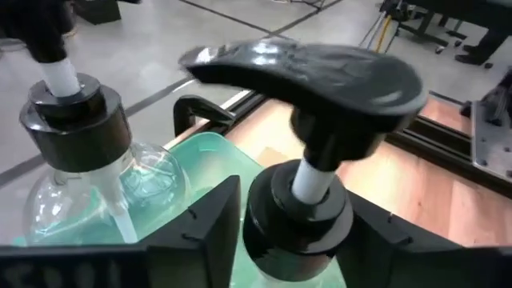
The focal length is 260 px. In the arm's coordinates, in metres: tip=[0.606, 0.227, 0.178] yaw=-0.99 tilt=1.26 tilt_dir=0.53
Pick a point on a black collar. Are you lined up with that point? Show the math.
Black collar: at (298, 215)
Going straight down, the gripper lands: below the image
Gap right in the image ~ -0.003 m
Gap up in the image ~ -0.029 m (measured parallel to the ground, though from here the point appears above the landing spot)
Image right, in the arm's axes = (cos(yaw), sin(yaw)) = (cos(-0.99), sin(-0.99)) = (0.549, -0.836)
Image up, in the arm's axes = (-sin(yaw), cos(yaw)) = (0.836, 0.549)
Move = gap right * image right + gap up * image up = -0.003 * (0.549, -0.836) + (-0.029) * (0.836, 0.549) = (-0.026, -0.013) m
Goal = tip + move = (0.606, 0.227) + (-0.026, -0.013) = (0.580, 0.214) m
Length of the move = sqrt((-0.026)**2 + (-0.013)**2) = 0.029 m
Lined up (within 0.02 m)? 0.029 >= 0.02, so no
